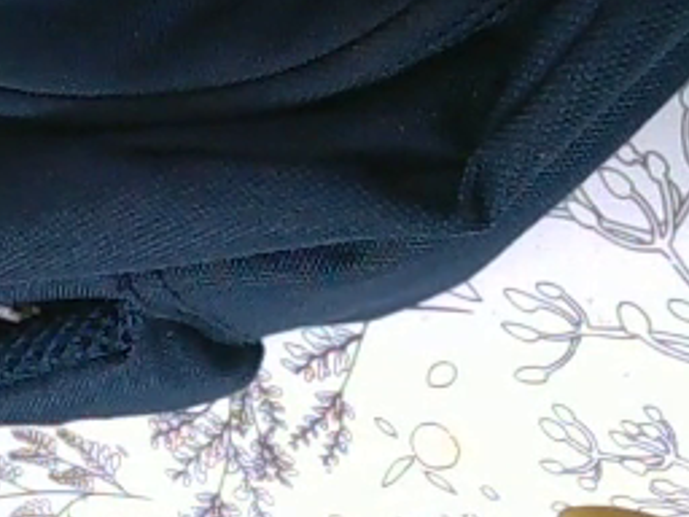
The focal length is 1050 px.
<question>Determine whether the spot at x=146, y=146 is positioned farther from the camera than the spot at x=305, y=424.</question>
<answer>nope</answer>
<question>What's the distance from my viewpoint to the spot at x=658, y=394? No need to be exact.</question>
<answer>about 170 millimeters</answer>
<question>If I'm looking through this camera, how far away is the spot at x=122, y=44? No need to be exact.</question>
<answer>about 144 millimeters</answer>
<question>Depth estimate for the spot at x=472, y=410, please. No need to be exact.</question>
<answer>about 186 millimeters</answer>
